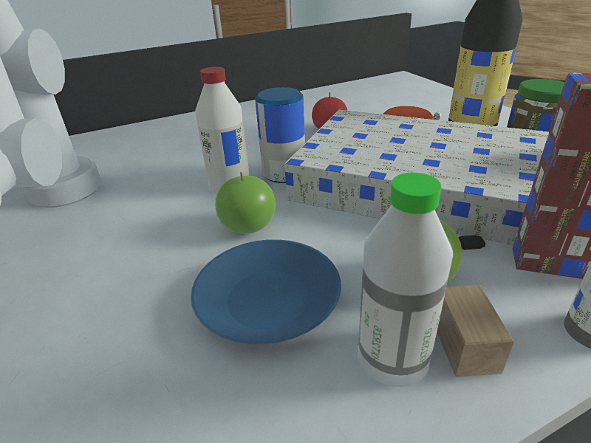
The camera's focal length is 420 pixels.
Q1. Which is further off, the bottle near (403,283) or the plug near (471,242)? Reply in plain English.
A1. The plug sits farther back.

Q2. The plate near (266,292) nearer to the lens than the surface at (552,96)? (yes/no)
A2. Yes

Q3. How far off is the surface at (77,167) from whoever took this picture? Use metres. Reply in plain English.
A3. Close to 0.603 metres.

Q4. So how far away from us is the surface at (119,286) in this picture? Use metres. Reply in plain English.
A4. Roughly 0.443 metres from the viewpoint.

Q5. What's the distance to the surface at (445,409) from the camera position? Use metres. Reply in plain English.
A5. Somewhere near 0.313 metres.

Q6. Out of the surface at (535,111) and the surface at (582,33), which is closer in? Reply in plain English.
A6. Should be the surface at (535,111).

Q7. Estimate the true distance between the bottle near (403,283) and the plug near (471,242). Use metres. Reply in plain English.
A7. approx 0.232 metres

